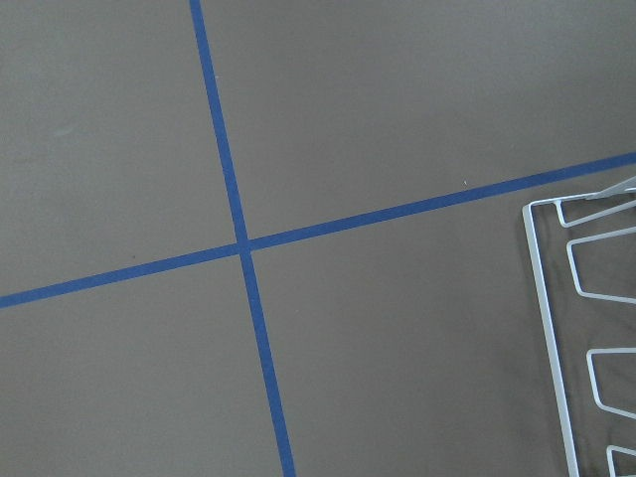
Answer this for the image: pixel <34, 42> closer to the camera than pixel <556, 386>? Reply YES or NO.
NO
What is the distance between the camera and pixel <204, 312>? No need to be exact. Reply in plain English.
405 mm or so.
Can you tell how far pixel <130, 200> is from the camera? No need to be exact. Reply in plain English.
Roughly 421 mm.
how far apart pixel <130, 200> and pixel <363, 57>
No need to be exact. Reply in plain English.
roughly 252 mm
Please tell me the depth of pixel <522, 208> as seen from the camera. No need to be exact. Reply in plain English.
Close to 401 mm.
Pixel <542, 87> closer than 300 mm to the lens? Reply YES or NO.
NO
